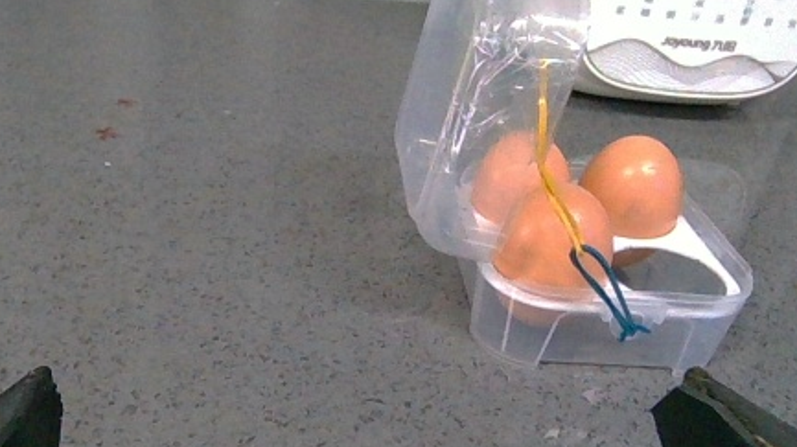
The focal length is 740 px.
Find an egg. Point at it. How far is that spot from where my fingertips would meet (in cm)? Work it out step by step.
Where the fingertips would meet: at (358, 395), depth ≈ 10.2 cm
Egg: at (635, 175), depth ≈ 28.9 cm
Forward = object depth - fingertip depth = 28.9 - 10.2 = 18.7 cm
Right of the fingertips ≈ 12.6 cm
Down from the fingertips ≈ -4.7 cm
Distance = sqrt(forward^2 + right^2 + down^2) = sqrt(18.7^2 + 12.6^2 + (-4.7)^2) = 23.0 cm
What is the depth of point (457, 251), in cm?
26.6
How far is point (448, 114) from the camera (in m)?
0.236
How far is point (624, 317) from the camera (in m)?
0.251
